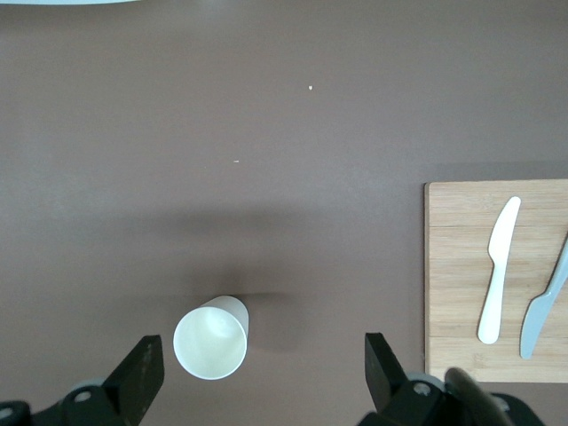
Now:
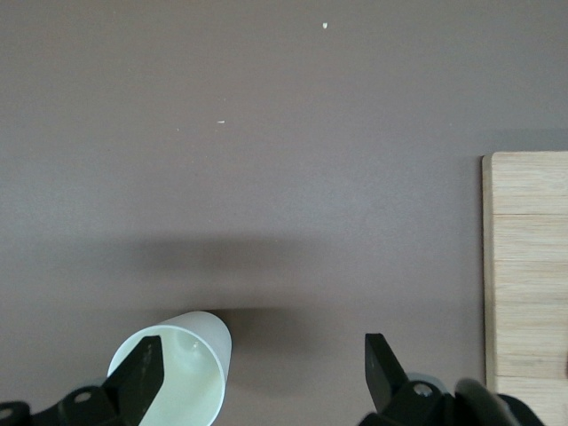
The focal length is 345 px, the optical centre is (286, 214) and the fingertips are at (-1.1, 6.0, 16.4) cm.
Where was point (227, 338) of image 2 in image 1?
[245, 312]
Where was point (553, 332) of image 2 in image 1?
[468, 306]
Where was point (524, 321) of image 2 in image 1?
[449, 300]
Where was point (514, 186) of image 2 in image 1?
[444, 207]
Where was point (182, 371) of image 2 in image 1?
[216, 335]
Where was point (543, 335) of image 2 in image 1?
[462, 309]
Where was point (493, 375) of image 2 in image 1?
[428, 336]
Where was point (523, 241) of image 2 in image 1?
[450, 245]
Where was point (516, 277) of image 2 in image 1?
[444, 270]
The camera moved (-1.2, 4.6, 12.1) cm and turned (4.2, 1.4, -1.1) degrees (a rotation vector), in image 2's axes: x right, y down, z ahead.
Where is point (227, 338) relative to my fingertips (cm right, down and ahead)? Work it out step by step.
Same point in image 1: (245, 312)
Lens distortion: small
Corrected for the turn = (245, 312) rotated by (-4.2, -1.4, 1.1) degrees = (233, 339)
Disparity in x = 233 - 227 = 6 px, too small to triangulate
Estimated depth: about 27.7 cm
Right of the camera = (x - centre x) * depth / focal length = (227 - 286) * 27.7 / 345 = -4.7 cm
Down from the camera = (y - centre y) * depth / focal length = (338 - 214) * 27.7 / 345 = 10.0 cm
From the fingertips = (right, down, depth) - fingertips = (-4.7, 10.0, 27.7) - (-1.1, 6.0, 16.4) = (-3.6, 4.0, 11.3) cm
Would closing now pinch that exact spot? no
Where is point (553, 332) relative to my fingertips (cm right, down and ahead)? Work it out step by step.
Same point in image 1: (468, 306)
Lens distortion: small
Corrected for the turn = (468, 306) rotated by (-4.2, -1.4, 1.1) degrees = (459, 336)
Disparity in x = 459 - 553 = -94 px
Pixels from centre = 459 - 286 = 173 px
Depth = (focal length * move right - pixels from centre * move ahead) / disparity = (345 * (-1.2) - 173 * 12.1) / (-94) = (-414 - 2093.3) / (-94) = -2507.3 / (-94) = 26.7 cm
Right of the camera: about 21.0 cm
Down from the camera: about 9.2 cm
From the fingertips = (right, down, depth) - fingertips = (21.0, 9.2, 26.7) - (-1.1, 6.0, 16.4) = (22.1, 3.2, 10.3) cm
Would closing now pinch that exact spot? no
